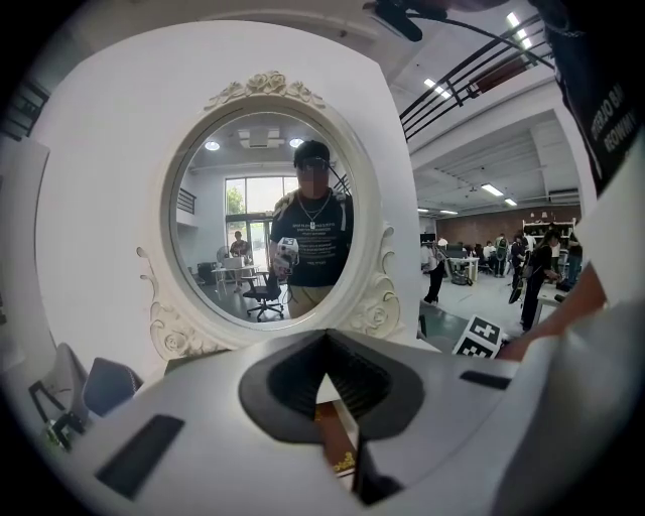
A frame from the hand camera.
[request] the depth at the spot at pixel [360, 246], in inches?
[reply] 14 inches
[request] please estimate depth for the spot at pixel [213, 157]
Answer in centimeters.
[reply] 28 centimeters
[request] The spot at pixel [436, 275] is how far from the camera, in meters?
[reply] 2.82 meters
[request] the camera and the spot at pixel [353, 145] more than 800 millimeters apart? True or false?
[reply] false
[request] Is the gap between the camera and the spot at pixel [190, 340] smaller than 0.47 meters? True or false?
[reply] true
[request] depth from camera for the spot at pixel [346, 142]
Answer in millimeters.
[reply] 320 millimeters
